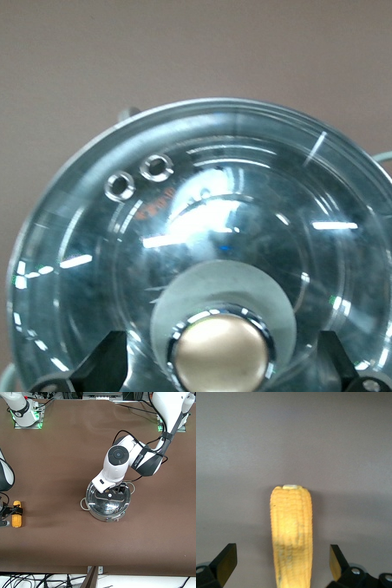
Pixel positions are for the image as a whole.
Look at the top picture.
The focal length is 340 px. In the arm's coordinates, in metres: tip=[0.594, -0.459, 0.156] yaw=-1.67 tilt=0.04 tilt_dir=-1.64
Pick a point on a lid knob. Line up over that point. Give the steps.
Lid knob: pixel (222, 357)
Spot straight below the gripper: (222, 339)
Gap right in the image ≈ 0.002 m
Gap up in the image ≈ 0.004 m
Image right, in the arm's axes = (cos(yaw), sin(yaw)) = (cos(-1.67), sin(-1.67)) = (-0.099, -0.995)
Image up, in the arm's axes = (-sin(yaw), cos(yaw)) = (0.995, -0.099)
Move = gap right * image right + gap up * image up = 0.002 * (-0.099, -0.995) + 0.004 * (0.995, -0.099) = (0.004, -0.002) m
Goal = tip + move = (0.594, -0.459) + (0.004, -0.002) = (0.598, -0.461) m
Length of the move = sqrt(0.004^2 + (-0.002)^2) = 0.004 m
Already lined up (within 0.02 m)? 0.004 < 0.02, so yes
